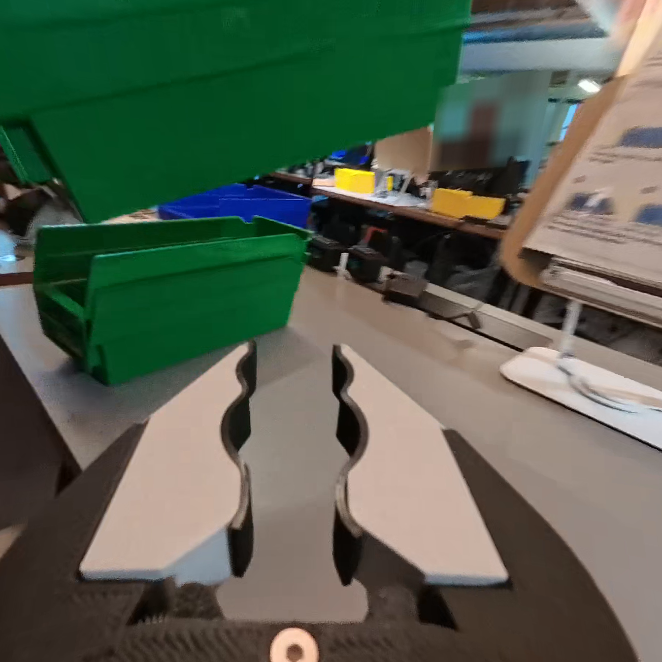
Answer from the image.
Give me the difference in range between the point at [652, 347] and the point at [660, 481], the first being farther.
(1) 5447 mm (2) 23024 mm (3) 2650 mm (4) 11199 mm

3

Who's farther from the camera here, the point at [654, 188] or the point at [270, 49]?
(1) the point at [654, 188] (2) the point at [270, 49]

1

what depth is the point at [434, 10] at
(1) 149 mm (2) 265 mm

2

